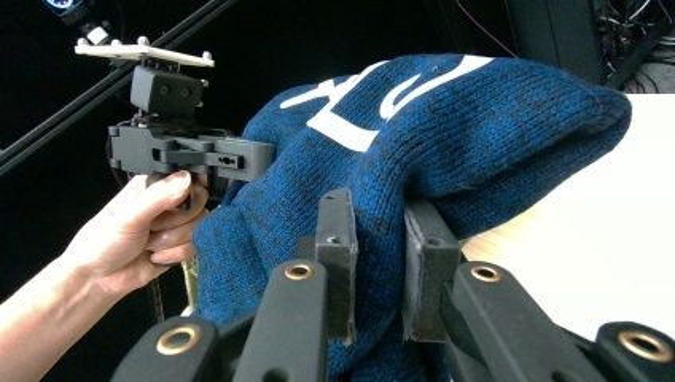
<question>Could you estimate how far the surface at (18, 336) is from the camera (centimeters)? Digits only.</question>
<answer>25.5</answer>
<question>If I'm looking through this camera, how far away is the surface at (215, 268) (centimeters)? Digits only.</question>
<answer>12.9</answer>
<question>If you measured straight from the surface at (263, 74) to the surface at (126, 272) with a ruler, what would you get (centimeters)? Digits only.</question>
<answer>93.4</answer>
